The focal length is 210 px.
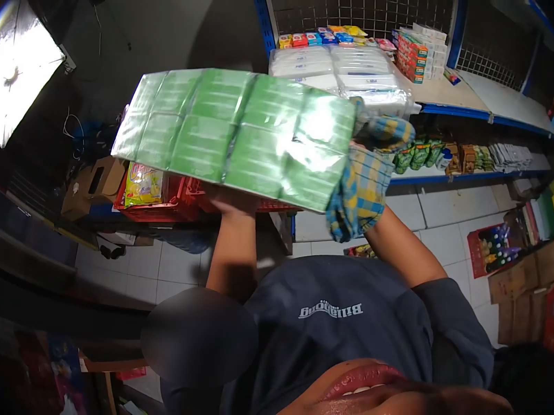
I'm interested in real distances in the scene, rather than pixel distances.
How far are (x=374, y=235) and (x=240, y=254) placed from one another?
8.69 inches

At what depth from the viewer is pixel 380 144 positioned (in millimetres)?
258

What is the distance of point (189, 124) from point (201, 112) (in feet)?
0.072

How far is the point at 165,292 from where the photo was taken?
1.336 metres

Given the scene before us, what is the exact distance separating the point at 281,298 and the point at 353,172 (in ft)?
0.653

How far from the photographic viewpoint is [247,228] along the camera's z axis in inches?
13.97

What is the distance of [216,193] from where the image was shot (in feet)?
1.050

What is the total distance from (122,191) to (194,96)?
687mm

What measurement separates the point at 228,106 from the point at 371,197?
0.222 metres

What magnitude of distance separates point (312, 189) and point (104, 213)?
1.247 metres

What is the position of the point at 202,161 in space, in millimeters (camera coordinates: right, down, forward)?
(-90, -55, 242)

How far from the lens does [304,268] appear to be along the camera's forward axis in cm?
32.4

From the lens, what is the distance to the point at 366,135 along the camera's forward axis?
0.862ft

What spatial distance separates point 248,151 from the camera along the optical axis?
245mm

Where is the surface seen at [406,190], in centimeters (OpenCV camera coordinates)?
(84.9, -10.3, 120.5)

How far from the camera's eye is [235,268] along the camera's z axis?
0.353 meters

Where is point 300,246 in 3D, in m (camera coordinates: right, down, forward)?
(0.154, 0.254, 1.350)

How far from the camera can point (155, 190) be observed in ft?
2.090
